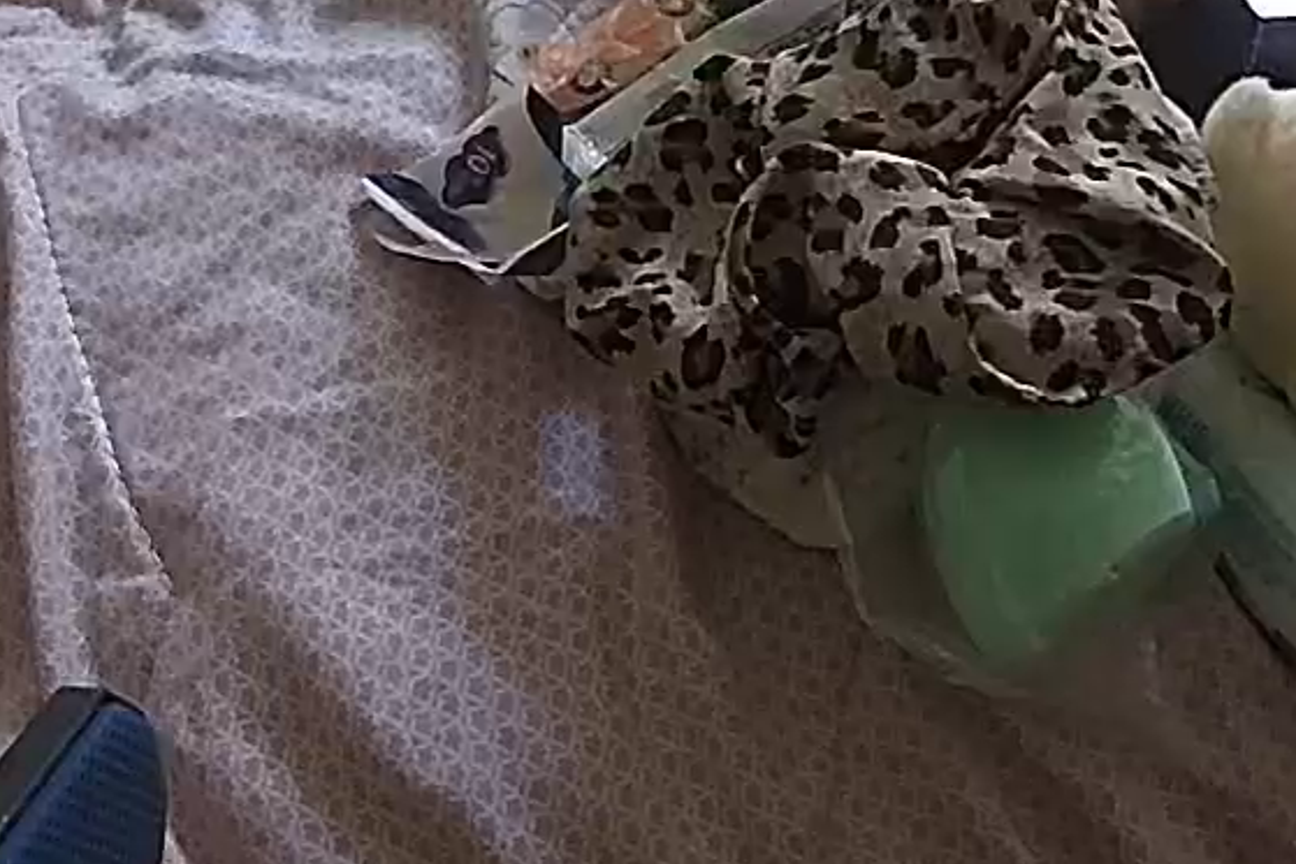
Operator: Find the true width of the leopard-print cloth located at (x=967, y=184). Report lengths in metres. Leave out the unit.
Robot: 0.099
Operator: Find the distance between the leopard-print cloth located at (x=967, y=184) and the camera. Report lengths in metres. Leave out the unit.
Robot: 0.211
